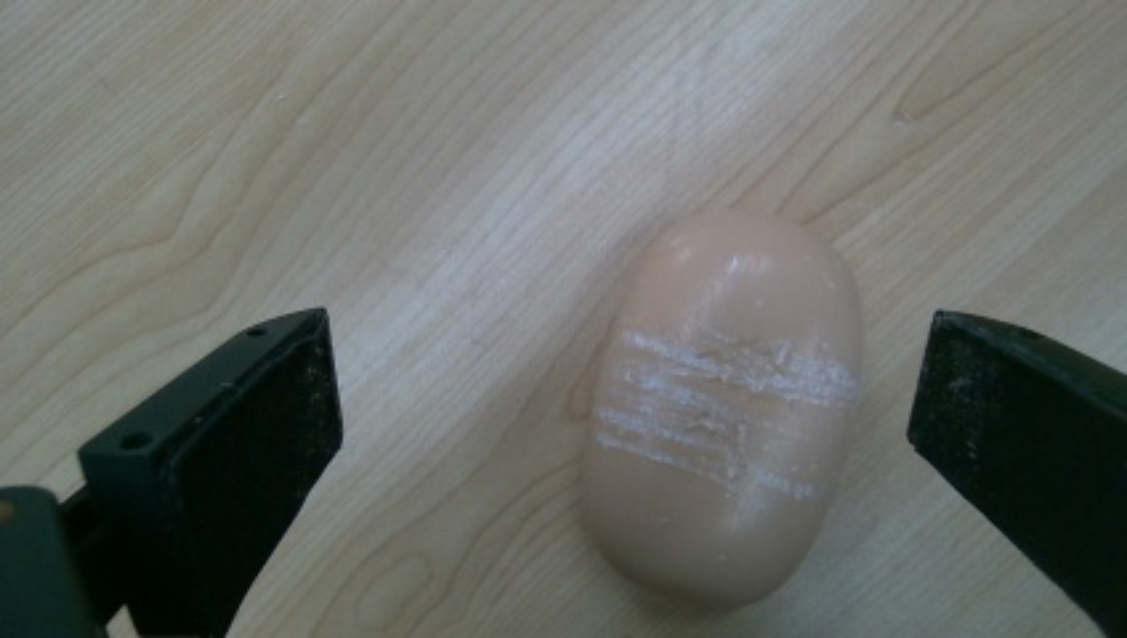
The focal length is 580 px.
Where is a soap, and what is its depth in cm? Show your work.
Location: (726, 392)
Opposite edges: (675, 593), (769, 216)
Apparent size = sqrt((769 - 675)^2 + (593 - 216)^2) = 389 px
Real size: about 9.0 cm
Depth = focal length * real size / apparent size = 580 * 9.0 / 389 = 13.4 cm
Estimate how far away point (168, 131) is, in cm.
17.0
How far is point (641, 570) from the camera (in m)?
0.132
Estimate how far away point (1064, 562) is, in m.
0.070
